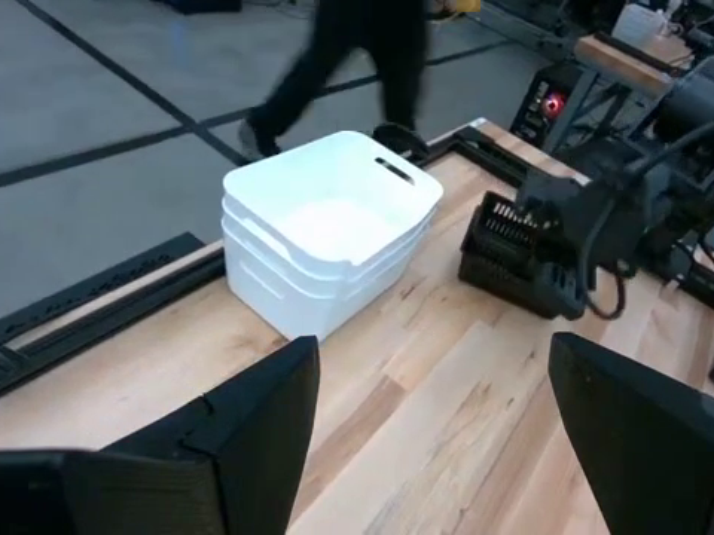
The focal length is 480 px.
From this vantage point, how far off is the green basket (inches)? Green basket not visible.
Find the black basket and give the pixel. (519, 253)
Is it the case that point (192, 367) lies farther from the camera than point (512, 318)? No.
